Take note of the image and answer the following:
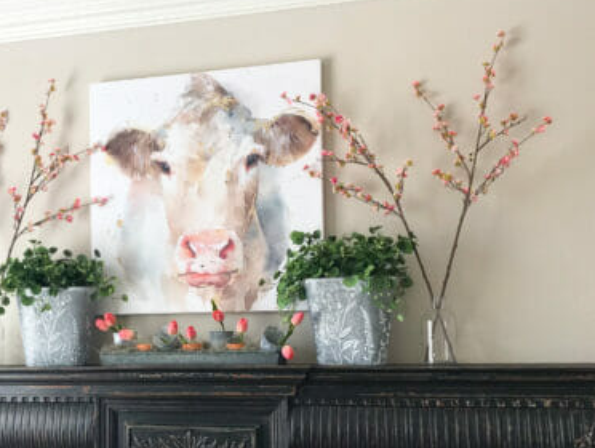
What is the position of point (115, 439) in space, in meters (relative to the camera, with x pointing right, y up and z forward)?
(-0.55, -0.66, 2.55)

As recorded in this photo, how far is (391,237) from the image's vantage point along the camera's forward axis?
2.69 m

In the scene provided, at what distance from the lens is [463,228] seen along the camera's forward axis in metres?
2.71

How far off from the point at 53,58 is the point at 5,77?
20 centimetres

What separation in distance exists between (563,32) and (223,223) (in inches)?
46.8

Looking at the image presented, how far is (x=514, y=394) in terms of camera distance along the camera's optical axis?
235 centimetres

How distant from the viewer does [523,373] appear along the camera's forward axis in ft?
7.62

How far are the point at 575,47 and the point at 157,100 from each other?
1324 mm

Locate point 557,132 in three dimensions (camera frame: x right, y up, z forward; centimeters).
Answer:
(77, 27, 268)

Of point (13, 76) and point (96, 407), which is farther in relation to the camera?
point (13, 76)

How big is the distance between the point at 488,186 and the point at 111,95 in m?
1.29

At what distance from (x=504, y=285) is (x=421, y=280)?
24cm

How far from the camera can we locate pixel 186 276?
2821 millimetres

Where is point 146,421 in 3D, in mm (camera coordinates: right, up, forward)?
(-455, -596, 2531)

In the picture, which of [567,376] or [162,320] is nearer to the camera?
[567,376]

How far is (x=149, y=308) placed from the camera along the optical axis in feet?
9.31

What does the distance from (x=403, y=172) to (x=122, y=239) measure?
959 mm

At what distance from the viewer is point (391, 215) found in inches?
108

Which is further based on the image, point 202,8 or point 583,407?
point 202,8

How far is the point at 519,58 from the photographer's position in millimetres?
2736

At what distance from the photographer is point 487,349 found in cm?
264
